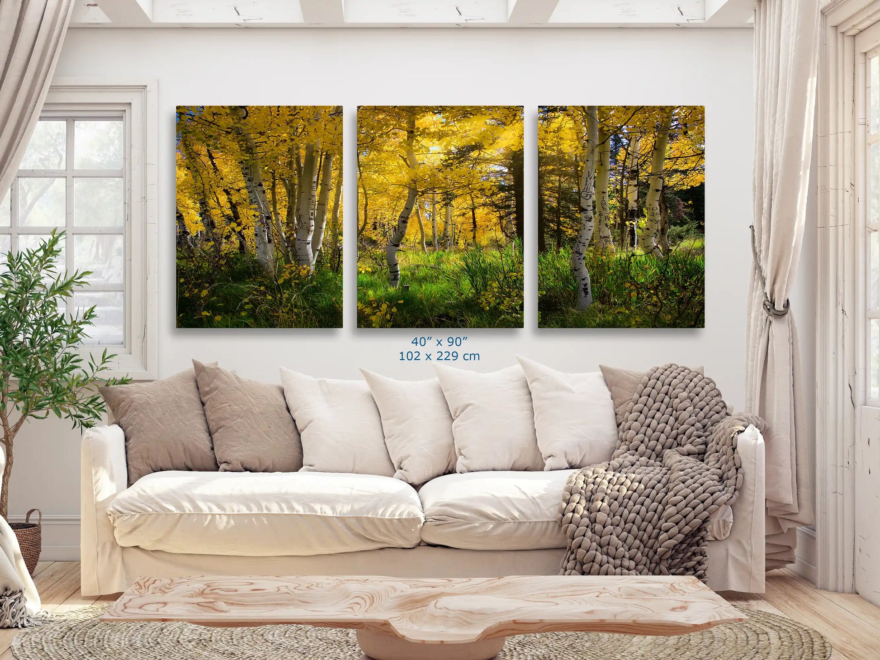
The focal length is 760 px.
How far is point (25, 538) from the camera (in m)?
3.293
